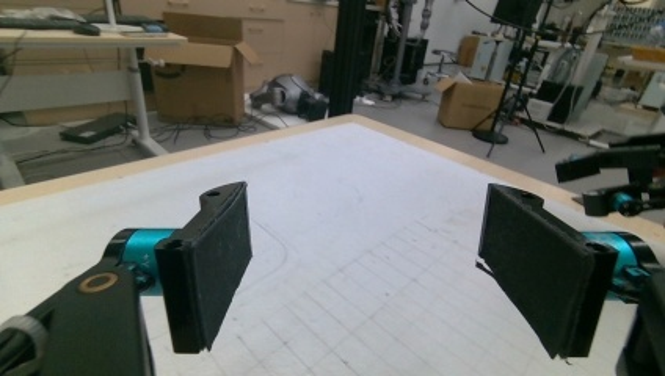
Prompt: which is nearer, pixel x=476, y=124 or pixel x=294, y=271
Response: pixel x=294, y=271

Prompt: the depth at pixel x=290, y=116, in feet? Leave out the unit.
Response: 8.2

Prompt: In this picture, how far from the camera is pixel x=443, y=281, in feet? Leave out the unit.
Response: 0.9

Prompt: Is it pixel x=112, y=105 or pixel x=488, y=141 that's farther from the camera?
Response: pixel x=488, y=141

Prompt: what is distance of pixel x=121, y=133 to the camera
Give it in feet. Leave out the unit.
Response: 6.6

